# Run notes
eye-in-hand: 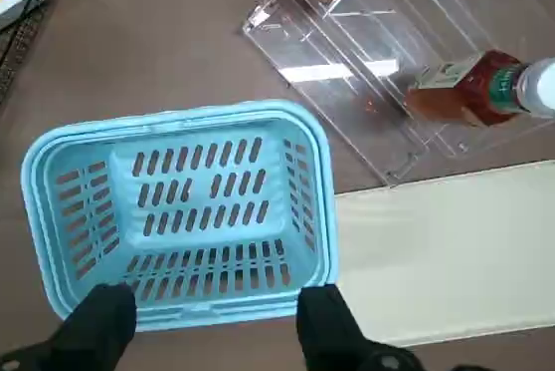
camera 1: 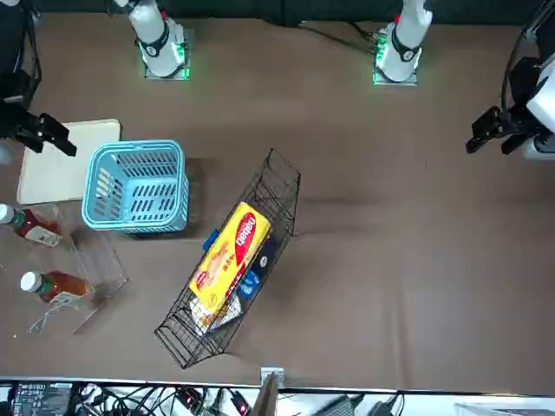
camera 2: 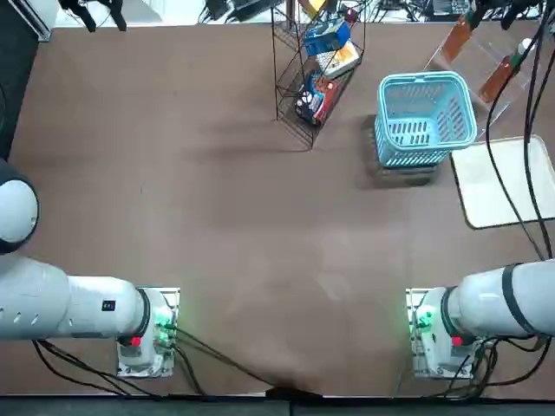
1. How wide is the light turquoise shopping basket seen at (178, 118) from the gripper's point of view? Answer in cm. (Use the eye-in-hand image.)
~32.0 cm
